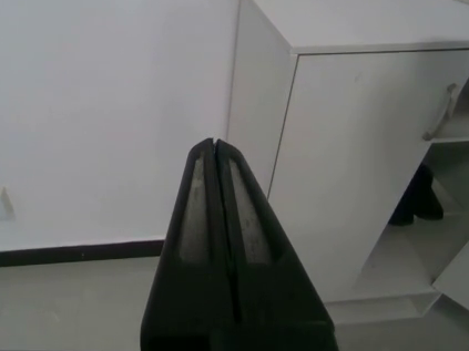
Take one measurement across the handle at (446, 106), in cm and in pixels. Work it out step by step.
Actual span ≈ 8.6 cm
Edge pixels: (430, 140), (457, 85)
Span in pixels = √((457 - 430)² + (140 - 85)²) = 61 px
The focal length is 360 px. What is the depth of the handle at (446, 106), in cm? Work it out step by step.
Depth = focal length · actual span / span in pixels = 360 · 8.6 / 61 = 50.8 cm
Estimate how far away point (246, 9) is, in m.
0.63
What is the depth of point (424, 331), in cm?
100.7
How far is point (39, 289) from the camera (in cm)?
107.1
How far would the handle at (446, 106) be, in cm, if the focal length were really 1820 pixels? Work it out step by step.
Depth = focal length · actual span / span in pixels = 1820 · 8.6 / 61 = 256.6 cm
